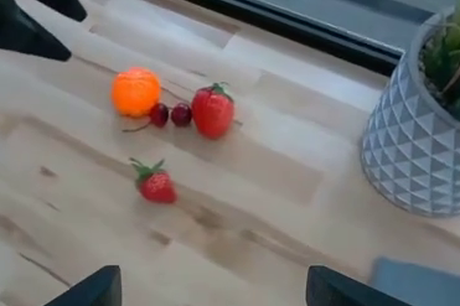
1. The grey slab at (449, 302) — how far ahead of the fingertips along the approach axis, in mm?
184
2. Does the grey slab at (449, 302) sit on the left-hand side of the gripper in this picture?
no
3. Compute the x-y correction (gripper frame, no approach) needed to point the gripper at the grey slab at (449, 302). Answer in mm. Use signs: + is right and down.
[203, 127]
